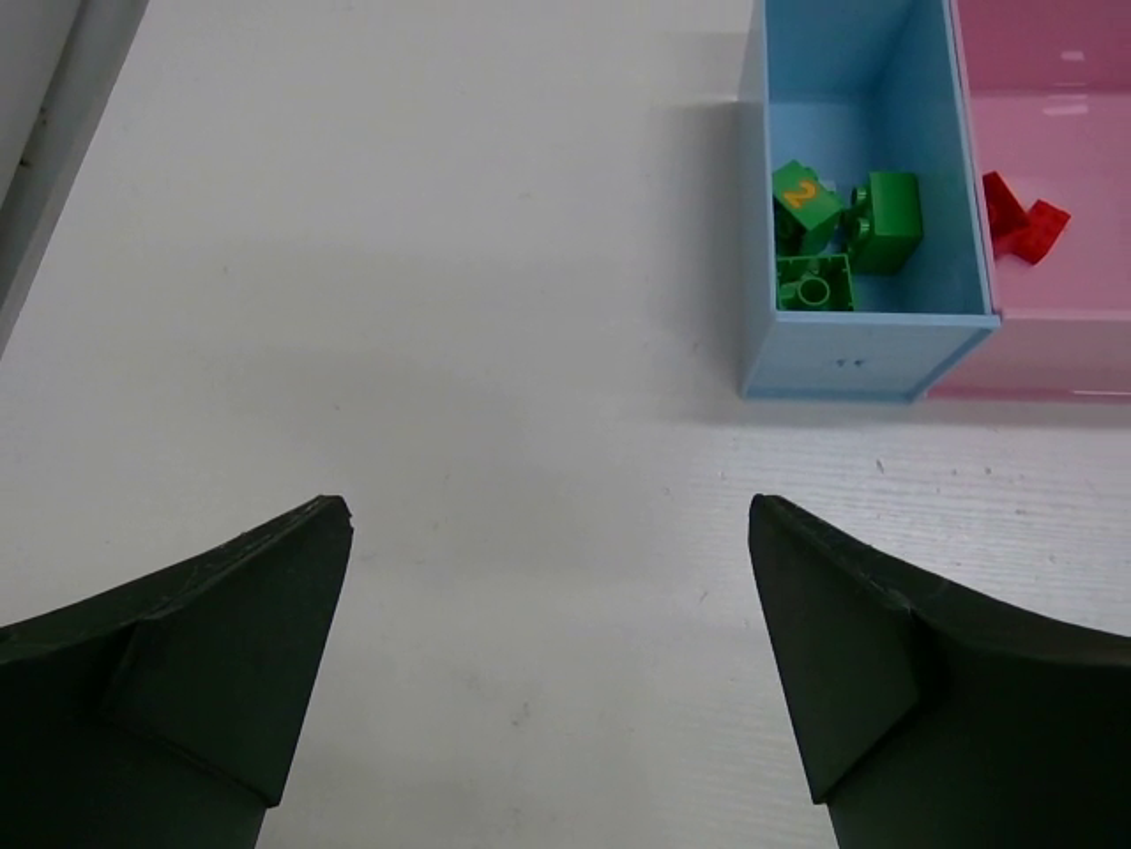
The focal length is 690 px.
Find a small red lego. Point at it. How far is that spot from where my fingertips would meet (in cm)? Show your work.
Where the fingertips would meet: pixel (543, 510), depth ≈ 14.9 cm
Small red lego: pixel (1034, 243), depth ≈ 30.2 cm
Forward = object depth - fingertip depth = 30.2 - 14.9 = 15.3 cm
Right of the fingertips ≈ 21.1 cm
Down from the fingertips ≈ -10.1 cm
Straight-line distance = √(forward² + right² + down²) = √(15.3² + 21.1² + (-10.1)²) = 28.0 cm
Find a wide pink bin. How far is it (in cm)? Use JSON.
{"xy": [1047, 61], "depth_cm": 32.0}
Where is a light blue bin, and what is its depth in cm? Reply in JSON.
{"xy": [850, 92], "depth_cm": 33.9}
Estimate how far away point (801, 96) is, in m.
0.344
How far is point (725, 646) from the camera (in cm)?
27.1
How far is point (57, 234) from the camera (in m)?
0.362
